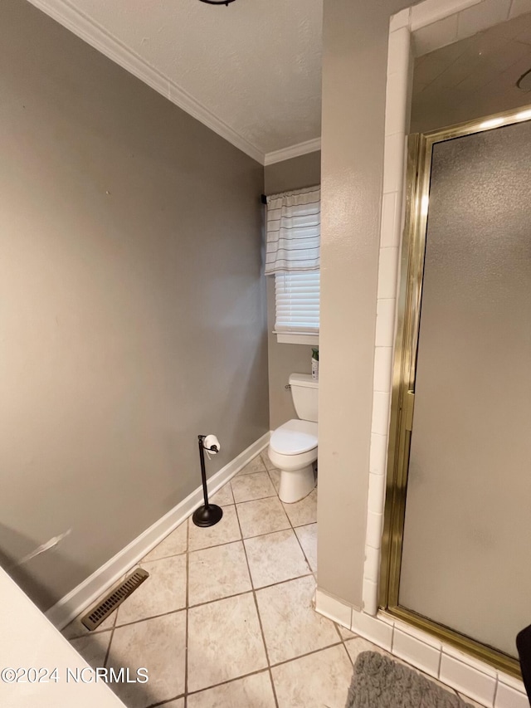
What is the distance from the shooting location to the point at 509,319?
896 mm

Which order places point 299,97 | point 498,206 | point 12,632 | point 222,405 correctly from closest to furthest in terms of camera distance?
point 12,632, point 498,206, point 299,97, point 222,405

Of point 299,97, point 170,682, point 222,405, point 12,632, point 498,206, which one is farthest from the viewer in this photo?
point 222,405

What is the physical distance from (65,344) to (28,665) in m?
1.02

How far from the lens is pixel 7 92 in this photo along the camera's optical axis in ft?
3.39

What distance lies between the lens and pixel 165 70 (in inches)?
57.1

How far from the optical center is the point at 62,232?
3.99ft

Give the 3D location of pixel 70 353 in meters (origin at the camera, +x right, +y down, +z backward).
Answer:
(-0.84, 0.00, -1.28)

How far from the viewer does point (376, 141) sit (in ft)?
2.99

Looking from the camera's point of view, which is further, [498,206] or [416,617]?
[416,617]

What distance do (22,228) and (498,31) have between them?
176cm

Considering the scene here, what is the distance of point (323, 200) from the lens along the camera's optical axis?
40.5 inches

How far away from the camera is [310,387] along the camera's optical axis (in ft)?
7.49

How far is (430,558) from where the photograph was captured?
113 centimetres

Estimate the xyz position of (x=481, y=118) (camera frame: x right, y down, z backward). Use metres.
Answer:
(0.62, -0.67, -0.85)

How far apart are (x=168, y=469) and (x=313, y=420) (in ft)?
3.67

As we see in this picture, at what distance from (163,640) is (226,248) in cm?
211

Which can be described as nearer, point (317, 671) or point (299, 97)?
point (317, 671)

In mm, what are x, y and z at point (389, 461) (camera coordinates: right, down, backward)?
(455, 393, -1092)

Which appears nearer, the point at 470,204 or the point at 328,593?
the point at 470,204

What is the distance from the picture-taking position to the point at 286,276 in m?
2.42

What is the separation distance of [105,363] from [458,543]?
1.62m

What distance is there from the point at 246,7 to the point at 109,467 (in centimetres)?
205
